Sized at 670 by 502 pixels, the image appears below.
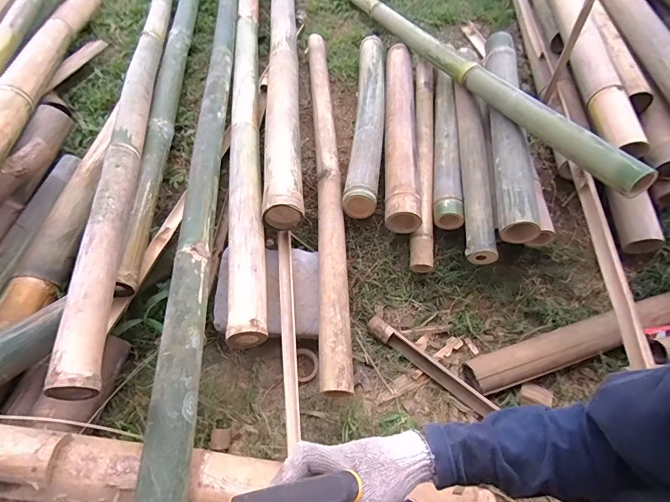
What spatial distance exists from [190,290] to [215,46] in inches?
31.34

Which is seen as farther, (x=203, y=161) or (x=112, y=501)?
(x=203, y=161)

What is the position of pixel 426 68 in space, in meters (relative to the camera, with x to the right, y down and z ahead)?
(0.247, -0.494, 1.026)

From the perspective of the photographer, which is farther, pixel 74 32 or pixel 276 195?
pixel 74 32

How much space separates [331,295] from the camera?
0.660 m

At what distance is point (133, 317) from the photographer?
73.8cm

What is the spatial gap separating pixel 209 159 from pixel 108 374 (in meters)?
0.457

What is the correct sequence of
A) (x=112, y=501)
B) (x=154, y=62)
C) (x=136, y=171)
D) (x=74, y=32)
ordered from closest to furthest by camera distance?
(x=112, y=501) < (x=136, y=171) < (x=154, y=62) < (x=74, y=32)

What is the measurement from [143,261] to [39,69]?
621 mm

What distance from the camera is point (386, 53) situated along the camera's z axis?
1.112 meters

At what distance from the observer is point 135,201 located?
0.757 meters

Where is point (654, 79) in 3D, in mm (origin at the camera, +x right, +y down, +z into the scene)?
(665, -358, 791)

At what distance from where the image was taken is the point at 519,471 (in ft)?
1.289

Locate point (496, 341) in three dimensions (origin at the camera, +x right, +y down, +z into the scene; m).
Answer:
(0.326, 0.183, 0.768)

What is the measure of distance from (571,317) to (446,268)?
10.12 inches

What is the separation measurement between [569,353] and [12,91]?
4.099 feet

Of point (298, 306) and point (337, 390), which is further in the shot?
point (298, 306)

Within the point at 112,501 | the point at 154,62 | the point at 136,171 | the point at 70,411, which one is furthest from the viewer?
the point at 154,62

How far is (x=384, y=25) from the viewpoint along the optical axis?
1.166 m

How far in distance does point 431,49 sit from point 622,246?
643mm

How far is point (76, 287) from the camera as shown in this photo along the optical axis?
577 millimetres

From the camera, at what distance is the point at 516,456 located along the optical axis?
1.289 ft

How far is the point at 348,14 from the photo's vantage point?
129.5 centimetres
